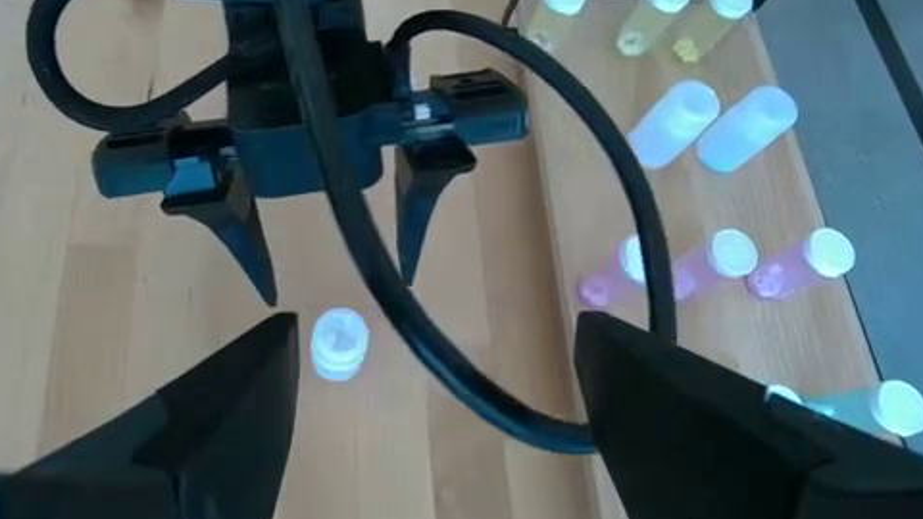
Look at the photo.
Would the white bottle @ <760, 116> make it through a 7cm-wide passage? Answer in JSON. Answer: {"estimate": true}
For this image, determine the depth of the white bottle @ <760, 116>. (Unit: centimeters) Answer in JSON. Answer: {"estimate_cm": 39.1}
